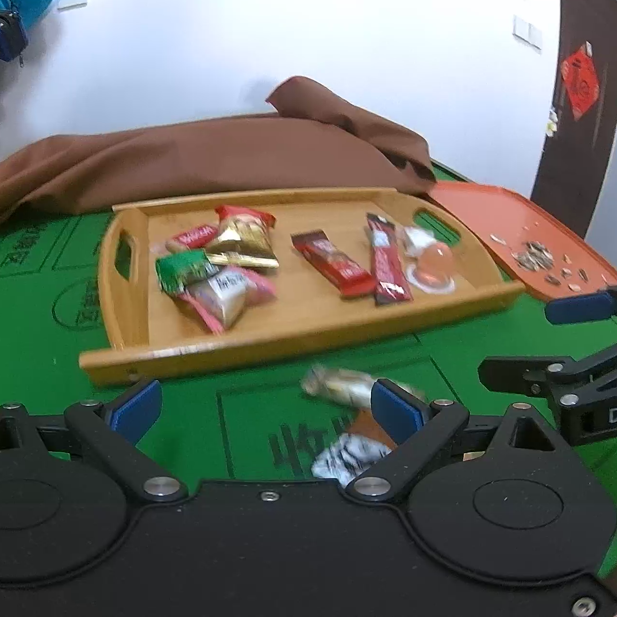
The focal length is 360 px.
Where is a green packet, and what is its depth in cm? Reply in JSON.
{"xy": [184, 268], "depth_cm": 26.3}
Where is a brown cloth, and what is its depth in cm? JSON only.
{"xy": [323, 141], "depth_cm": 54.5}
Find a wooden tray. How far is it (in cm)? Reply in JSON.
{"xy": [280, 333], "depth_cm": 22.2}
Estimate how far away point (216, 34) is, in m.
0.74
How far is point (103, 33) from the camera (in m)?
0.67
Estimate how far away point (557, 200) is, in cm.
129.7
